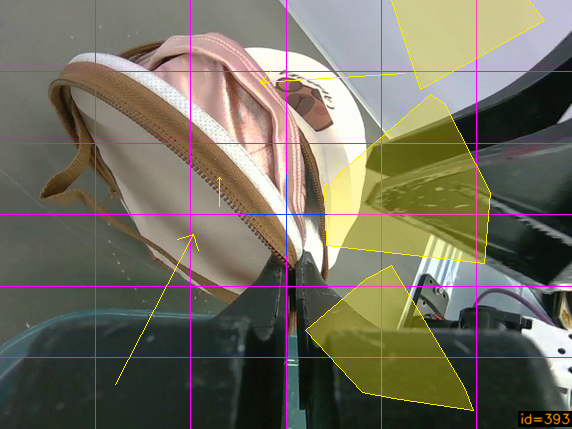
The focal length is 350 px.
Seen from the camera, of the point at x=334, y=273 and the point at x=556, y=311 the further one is the point at x=556, y=311.
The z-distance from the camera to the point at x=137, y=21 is 35.8 cm.
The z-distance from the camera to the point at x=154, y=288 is 32.4 cm.
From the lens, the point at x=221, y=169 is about 10.7 cm away.
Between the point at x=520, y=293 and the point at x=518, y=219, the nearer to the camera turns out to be the point at x=518, y=219.
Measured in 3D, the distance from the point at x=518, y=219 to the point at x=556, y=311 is 83.7 cm.
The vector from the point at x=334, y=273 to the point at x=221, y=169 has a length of 36.6 cm.
